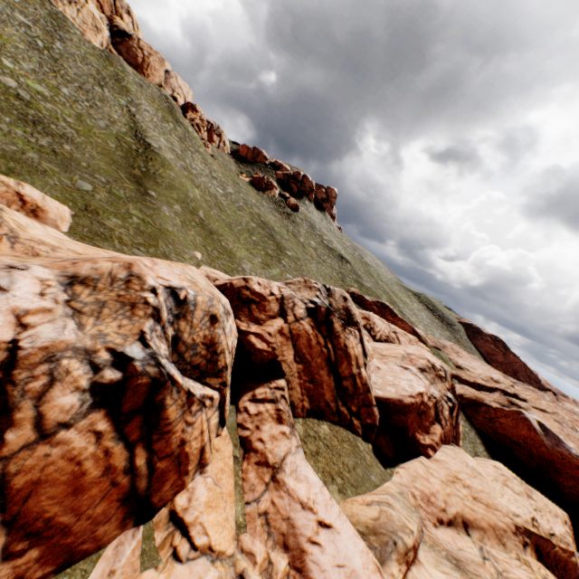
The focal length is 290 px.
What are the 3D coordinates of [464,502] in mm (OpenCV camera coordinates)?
(12840, 15627, 21234)

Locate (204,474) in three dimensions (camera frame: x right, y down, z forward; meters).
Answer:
(-3.89, 8.42, 13.17)

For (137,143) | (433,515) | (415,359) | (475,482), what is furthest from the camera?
(137,143)

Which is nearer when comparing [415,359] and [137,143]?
[415,359]

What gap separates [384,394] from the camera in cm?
2561

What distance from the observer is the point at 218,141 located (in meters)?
64.1

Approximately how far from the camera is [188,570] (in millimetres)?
10438

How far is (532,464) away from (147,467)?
48.5 metres

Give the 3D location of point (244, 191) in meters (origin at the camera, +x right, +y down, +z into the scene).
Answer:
(-8.60, -18.85, 55.59)

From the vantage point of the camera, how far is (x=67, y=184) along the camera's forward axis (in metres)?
22.7

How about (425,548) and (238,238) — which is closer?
(425,548)

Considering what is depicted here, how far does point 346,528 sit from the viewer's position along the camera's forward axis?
45.3 ft

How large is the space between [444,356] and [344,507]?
45.5m

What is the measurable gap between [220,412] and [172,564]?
5668 millimetres

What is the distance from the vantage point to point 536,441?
35.7 m

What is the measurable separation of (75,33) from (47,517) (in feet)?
197

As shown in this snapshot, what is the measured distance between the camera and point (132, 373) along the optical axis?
975cm

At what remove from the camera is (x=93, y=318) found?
395 inches

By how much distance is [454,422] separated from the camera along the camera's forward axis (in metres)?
29.4

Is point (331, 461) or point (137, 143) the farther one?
point (137, 143)

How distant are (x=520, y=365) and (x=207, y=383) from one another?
3535 inches

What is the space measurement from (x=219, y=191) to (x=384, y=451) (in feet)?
135

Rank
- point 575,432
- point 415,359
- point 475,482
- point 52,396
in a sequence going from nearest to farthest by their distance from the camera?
point 52,396, point 475,482, point 415,359, point 575,432
